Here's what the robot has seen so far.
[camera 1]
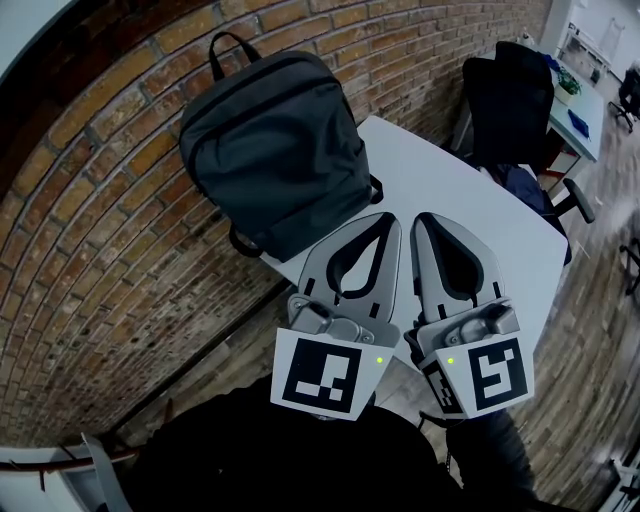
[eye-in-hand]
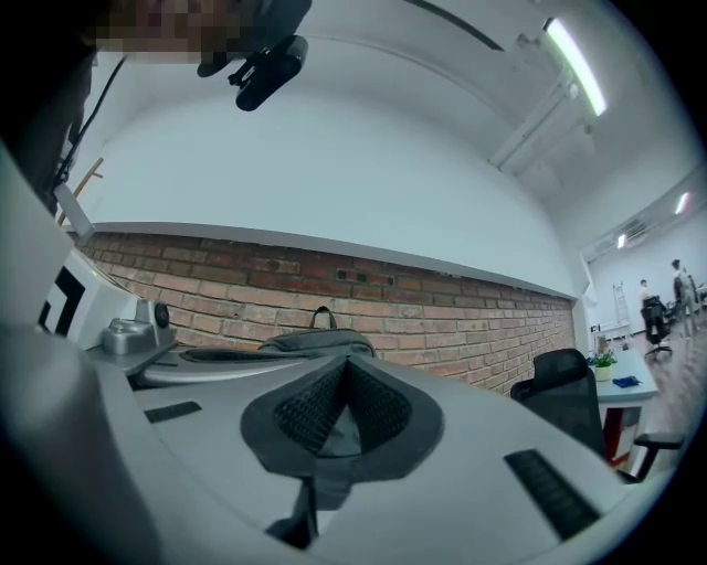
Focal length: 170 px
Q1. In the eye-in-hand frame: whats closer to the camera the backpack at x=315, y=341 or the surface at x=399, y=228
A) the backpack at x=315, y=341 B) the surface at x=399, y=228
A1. A

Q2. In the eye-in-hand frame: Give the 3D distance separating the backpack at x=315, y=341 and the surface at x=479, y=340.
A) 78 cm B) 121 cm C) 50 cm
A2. A

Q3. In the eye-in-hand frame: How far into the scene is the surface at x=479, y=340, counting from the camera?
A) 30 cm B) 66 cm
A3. B

